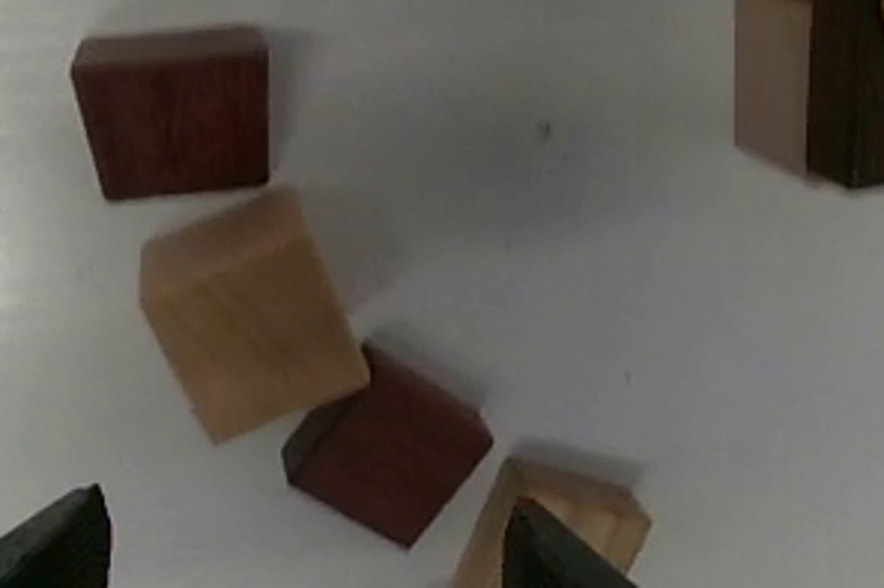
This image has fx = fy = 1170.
Input: With respect to the dark block at pixel (x=174, y=105), what is the relative position of the tan cube at pixel (x=246, y=317) along the camera's left/right, up/down and forward/back axes? Use mm.
Output: right: 11, then down: 33, then forward: 6
Input: Does the tan cube at pixel (x=246, y=317) have a width larger than 40 mm?
Output: no
Input: Compared with 62 mm, is the dark block at pixel (x=174, y=105) wider?
Output: no
